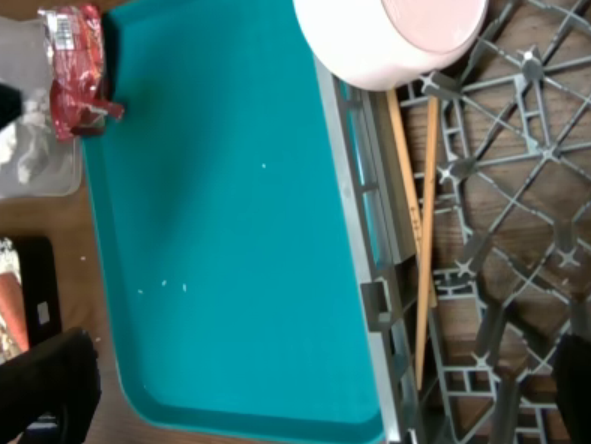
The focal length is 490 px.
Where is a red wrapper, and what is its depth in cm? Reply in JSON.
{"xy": [83, 105], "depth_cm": 46.8}
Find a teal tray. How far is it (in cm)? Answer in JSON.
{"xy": [239, 336], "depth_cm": 44.5}
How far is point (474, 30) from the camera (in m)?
0.270
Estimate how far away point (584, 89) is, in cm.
30.8
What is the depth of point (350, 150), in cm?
28.5
